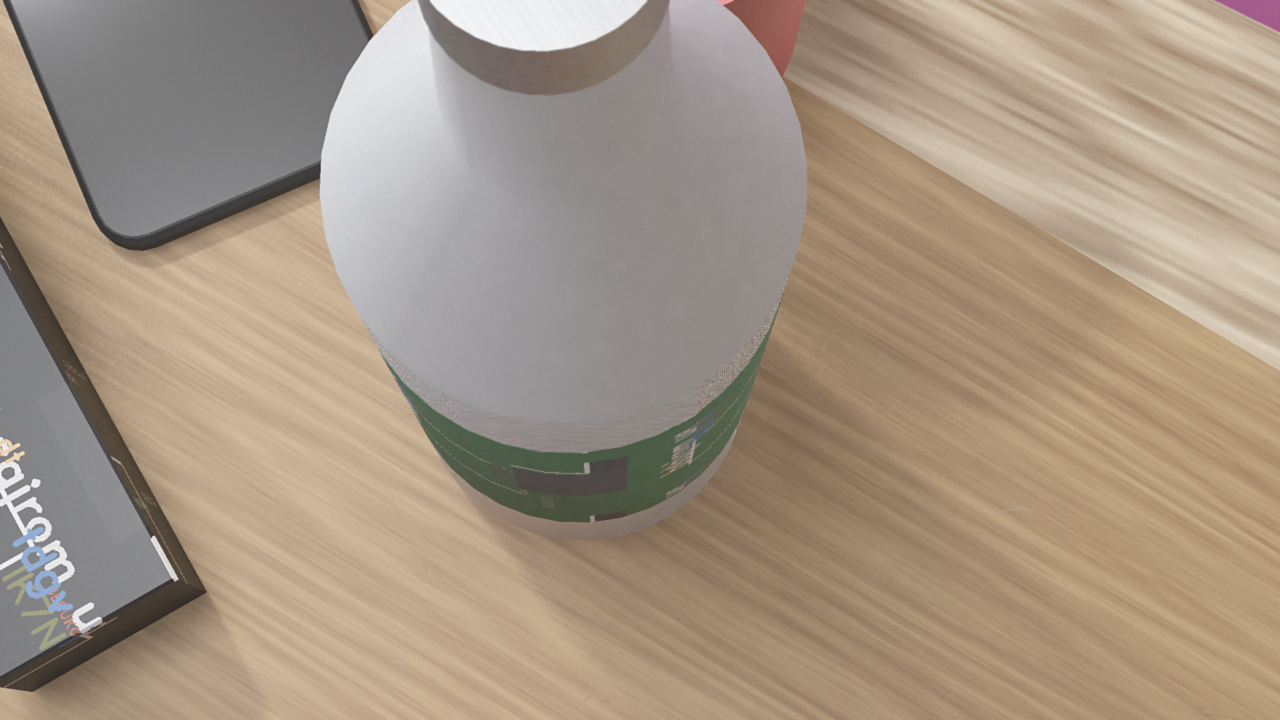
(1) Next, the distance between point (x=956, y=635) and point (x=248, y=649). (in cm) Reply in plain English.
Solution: The distance is about 16.2 cm.
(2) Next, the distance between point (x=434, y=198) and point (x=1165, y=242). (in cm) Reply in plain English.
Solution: The distance is about 27.7 cm.
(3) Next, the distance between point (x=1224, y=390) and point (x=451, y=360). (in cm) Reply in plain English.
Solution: The distance is about 25.7 cm.
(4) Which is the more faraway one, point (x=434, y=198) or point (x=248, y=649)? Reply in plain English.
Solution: Point (x=248, y=649) is the more distant one.
